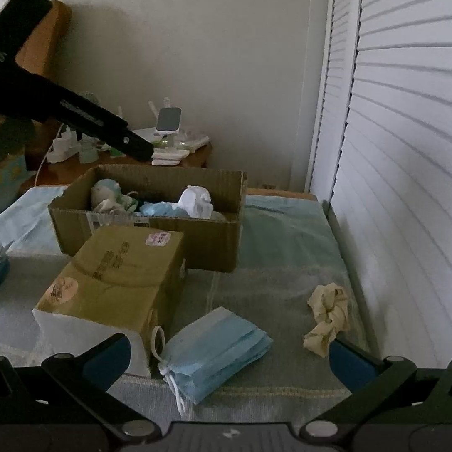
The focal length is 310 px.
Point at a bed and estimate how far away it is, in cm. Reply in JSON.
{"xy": [283, 281], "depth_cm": 32.4}
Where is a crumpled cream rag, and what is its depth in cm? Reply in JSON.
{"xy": [327, 319], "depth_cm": 25.9}
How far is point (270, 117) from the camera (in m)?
0.909
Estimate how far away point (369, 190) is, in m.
0.337
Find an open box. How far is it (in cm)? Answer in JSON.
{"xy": [146, 215], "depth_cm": 32.1}
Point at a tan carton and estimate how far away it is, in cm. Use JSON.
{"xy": [113, 285], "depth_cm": 22.7}
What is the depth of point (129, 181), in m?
0.421
